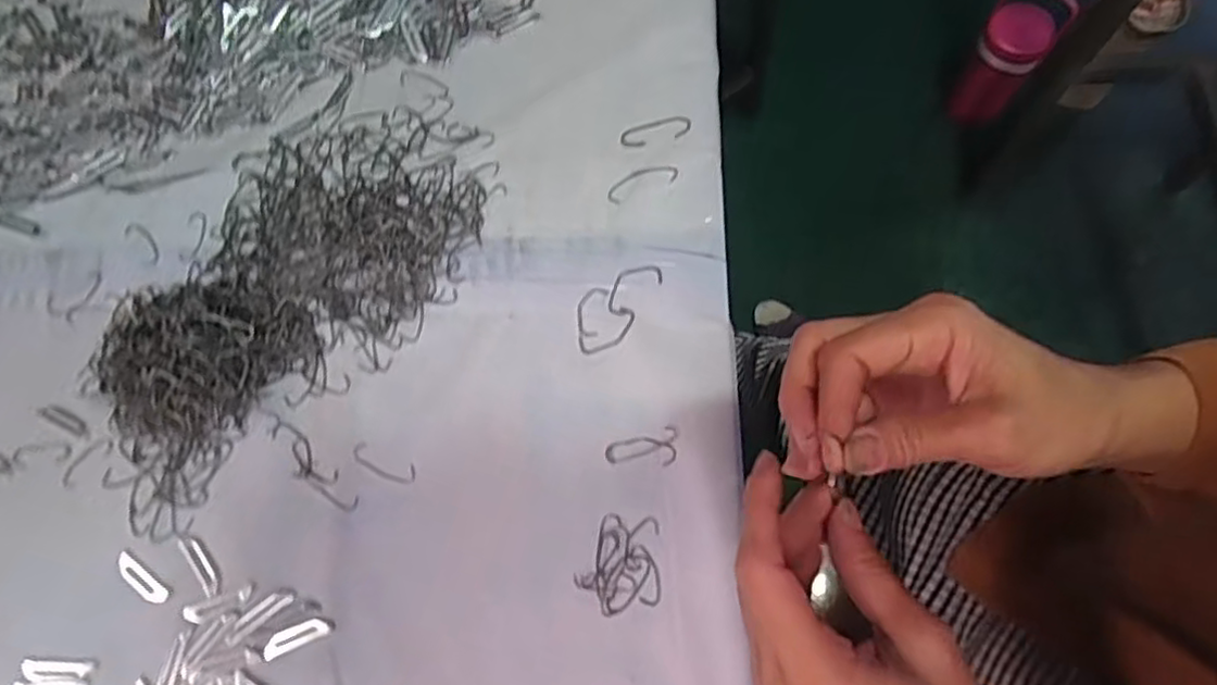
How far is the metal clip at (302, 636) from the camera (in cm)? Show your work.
Edges: (262, 653), (332, 622)
Actual size ≈ 4.3 cm
Size in the image = √((332 − 262)² + (653 − 622)²) = 77 px
Focal length ≈ 720 px
Depth = focal length × actual size ÷ size in the image = 720 × 4.3 ÷ 77 = 40.2 cm
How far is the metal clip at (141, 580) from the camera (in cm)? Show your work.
Edges: (118, 556), (166, 601)
Actual size ≈ 3.8 cm
Size in the image = √((166 − 118)² + (601 − 556)²) = 66 px
Depth = focal length × actual size ÷ size in the image = 720 × 3.8 ÷ 66 = 41.5 cm
